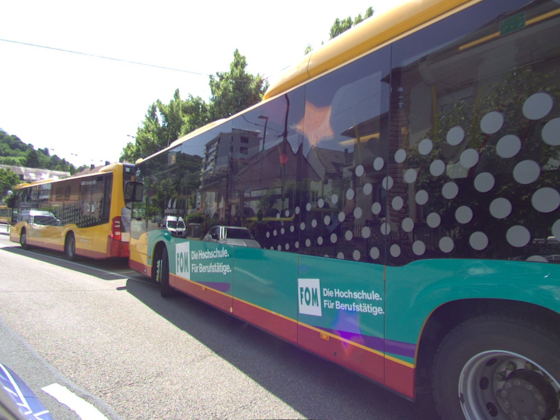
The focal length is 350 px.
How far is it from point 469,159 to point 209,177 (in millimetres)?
8370

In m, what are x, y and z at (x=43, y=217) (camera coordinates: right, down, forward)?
(-9.40, 0.27, 14.16)

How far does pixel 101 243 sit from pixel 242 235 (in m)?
7.73

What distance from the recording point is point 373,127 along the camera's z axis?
483cm

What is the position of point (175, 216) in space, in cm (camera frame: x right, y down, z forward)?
(-191, 10, 645)

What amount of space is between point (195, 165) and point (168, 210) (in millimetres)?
1143

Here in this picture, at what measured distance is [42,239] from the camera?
45.8ft

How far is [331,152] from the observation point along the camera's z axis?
18.5 ft

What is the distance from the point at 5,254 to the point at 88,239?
10.1ft

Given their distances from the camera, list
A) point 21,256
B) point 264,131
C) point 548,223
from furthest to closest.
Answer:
point 21,256 > point 264,131 > point 548,223

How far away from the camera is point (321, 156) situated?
6.08 metres

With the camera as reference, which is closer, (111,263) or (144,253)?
(144,253)

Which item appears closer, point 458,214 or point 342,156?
point 458,214

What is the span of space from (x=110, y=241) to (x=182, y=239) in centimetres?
514

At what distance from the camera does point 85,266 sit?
946 cm

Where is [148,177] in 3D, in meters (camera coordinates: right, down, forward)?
(-2.82, -0.69, 7.57)

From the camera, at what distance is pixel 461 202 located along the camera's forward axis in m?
2.06

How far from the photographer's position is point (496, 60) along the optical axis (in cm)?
192

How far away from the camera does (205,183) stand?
969cm

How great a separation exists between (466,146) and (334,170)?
12.5ft

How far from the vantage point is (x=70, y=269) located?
881cm

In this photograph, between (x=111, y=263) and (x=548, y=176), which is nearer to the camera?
(x=548, y=176)

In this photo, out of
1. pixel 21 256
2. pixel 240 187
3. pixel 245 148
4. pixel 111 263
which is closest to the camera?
pixel 245 148
